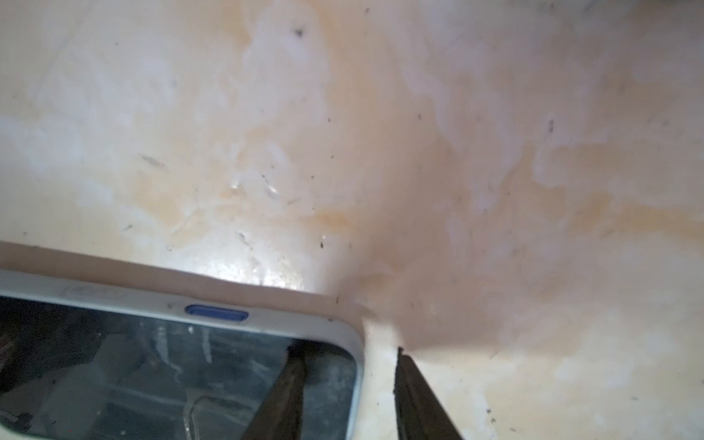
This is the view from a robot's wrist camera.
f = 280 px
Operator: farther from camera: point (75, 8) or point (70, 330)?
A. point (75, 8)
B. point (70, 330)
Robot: B
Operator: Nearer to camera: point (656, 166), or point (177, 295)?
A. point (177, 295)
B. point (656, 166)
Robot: B
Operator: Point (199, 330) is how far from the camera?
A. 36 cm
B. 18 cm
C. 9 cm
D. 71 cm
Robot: C
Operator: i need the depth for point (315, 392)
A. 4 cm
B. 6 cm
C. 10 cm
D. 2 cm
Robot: C
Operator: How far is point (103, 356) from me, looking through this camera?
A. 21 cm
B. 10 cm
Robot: B
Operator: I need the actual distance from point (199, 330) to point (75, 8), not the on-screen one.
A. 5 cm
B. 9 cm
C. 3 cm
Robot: B
